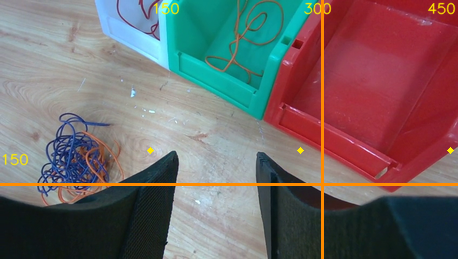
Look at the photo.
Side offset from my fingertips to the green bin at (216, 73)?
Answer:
Probably 0.5 centimetres to the left.
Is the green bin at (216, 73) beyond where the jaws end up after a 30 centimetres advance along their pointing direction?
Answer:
No
